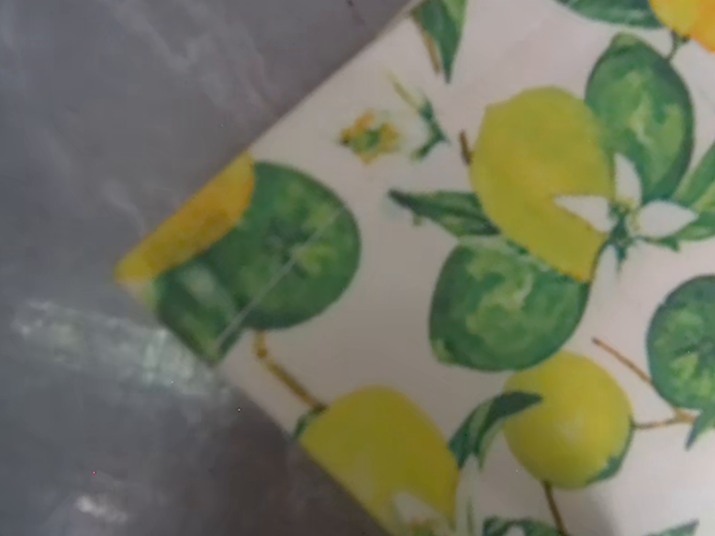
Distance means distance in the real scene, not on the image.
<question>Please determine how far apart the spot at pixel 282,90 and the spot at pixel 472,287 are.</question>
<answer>3.8 centimeters.</answer>
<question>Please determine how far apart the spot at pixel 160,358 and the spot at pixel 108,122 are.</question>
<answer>3.1 centimeters.</answer>
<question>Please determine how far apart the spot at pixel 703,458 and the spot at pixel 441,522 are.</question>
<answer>4.4 centimeters.</answer>
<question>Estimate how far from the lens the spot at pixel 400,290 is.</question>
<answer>9.2 centimeters.</answer>
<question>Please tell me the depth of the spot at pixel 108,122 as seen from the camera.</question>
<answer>9.2 centimeters.</answer>
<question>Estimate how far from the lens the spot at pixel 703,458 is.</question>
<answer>9.4 centimeters.</answer>
